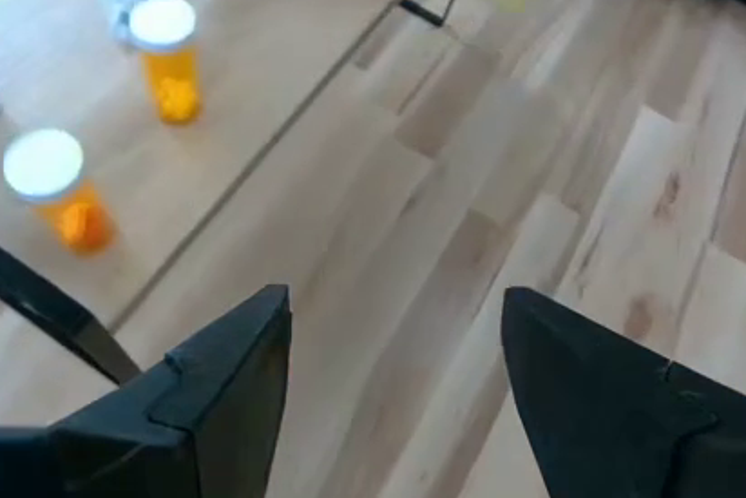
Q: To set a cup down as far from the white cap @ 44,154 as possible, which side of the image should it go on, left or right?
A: Right.
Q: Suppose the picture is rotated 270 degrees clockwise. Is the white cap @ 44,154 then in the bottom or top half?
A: Bottom.
